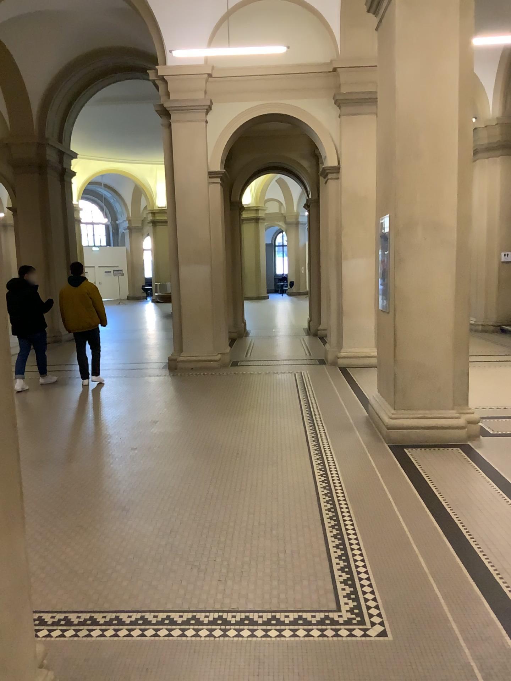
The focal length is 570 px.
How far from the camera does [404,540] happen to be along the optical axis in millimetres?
3307

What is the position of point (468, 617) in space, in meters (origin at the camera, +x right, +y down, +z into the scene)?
(0.98, 1.30, 2.58)

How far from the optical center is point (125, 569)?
3070 millimetres

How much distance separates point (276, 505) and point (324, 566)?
0.82 meters

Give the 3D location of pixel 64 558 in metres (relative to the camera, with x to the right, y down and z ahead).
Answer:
(-1.08, 1.27, 3.19)

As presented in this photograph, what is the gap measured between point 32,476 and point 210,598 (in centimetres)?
226

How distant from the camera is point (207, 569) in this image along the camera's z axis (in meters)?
3.05

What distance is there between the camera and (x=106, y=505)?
388cm

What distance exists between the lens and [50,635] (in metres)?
2.55

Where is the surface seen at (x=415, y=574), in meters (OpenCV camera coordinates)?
(0.83, 1.26, 2.94)

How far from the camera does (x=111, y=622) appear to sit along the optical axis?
262 centimetres

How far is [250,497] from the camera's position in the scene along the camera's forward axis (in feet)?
13.1

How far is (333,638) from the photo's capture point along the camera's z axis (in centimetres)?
247

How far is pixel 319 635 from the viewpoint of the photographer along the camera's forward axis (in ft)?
8.18
